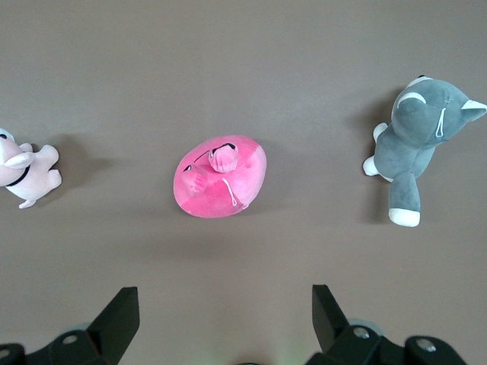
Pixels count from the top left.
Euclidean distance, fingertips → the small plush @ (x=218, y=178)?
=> 337 millimeters.
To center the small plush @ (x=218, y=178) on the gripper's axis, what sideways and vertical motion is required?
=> Left by 30 millimeters, then up by 30 millimeters.
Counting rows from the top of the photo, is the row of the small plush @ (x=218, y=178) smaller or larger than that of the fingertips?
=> Smaller.
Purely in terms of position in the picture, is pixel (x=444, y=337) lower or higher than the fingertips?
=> Lower.
